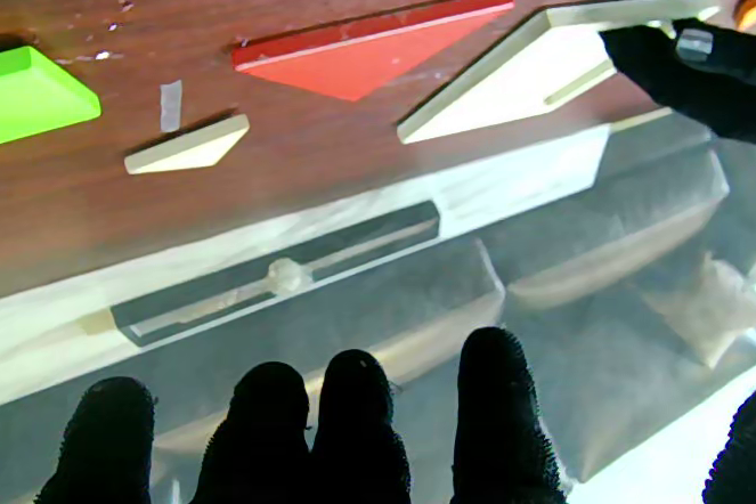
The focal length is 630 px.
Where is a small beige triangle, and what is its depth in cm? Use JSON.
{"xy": [187, 147], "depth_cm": 32.3}
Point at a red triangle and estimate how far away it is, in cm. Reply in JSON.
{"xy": [372, 45], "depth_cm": 27.0}
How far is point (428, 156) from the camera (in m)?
0.63
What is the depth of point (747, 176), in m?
0.97
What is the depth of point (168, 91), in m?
0.27
